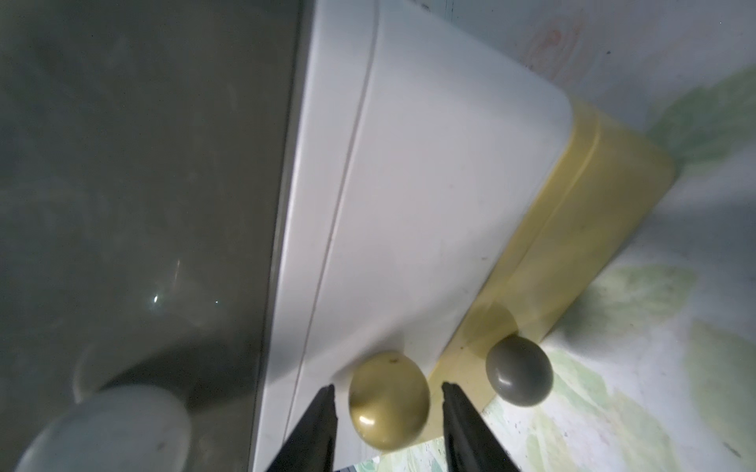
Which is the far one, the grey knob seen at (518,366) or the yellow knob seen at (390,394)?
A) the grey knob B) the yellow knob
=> A
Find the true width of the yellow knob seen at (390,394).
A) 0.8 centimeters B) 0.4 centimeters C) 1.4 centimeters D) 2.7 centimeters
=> D
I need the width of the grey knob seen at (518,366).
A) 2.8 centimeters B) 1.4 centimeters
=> A
